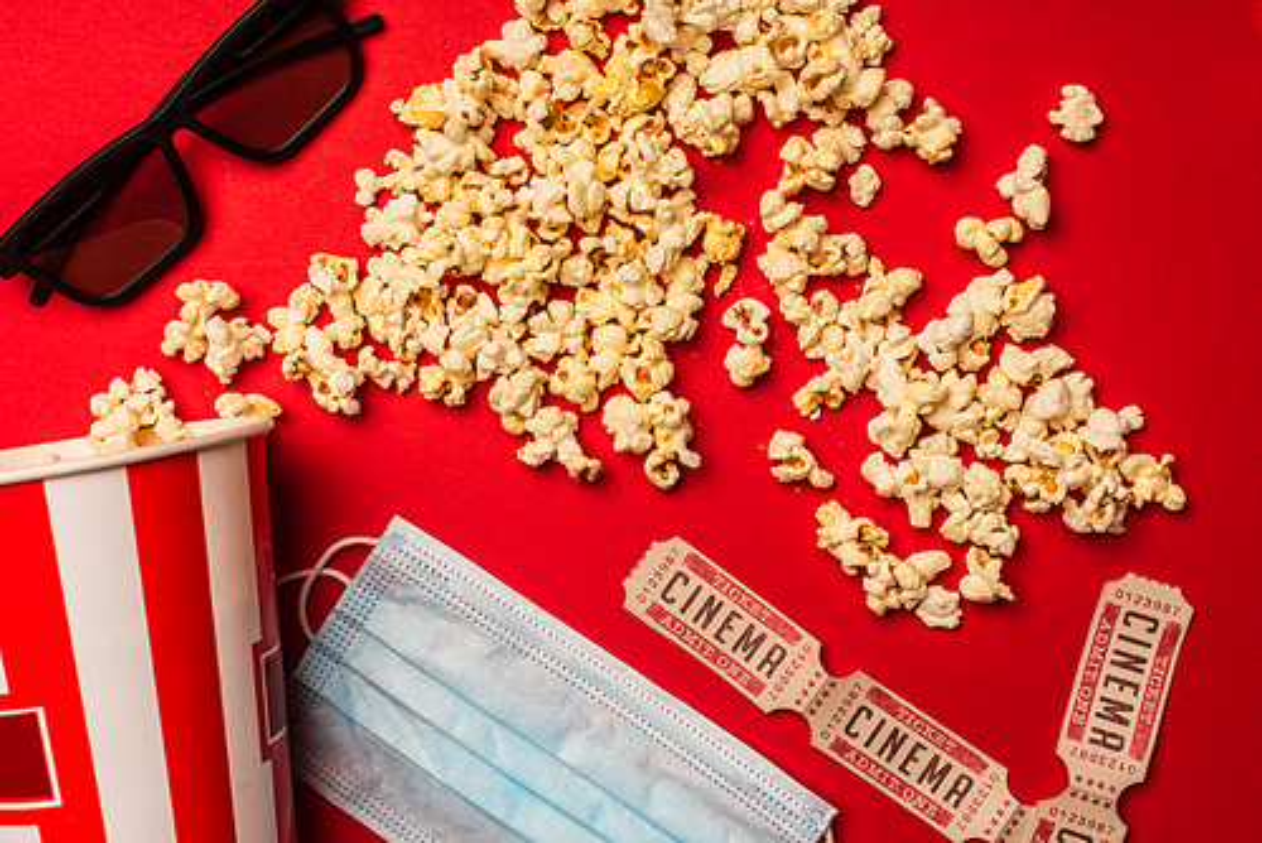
[request] Distance of the sunglasses lens at 112,223 from the lens (inches)? A rough figure will do.
[reply] 14
[request] Checking: how far is the spot at 781,657 from my camera right now (inches)? A rough figure will do.
[reply] 15
[request] Checking: how far is the spot at 778,430 from my camera right now (inches)? A rough figure will do.
[reply] 15
[request] depth from camera for the spot at 637,69
Use inches. A rough figure will do.
[reply] 14
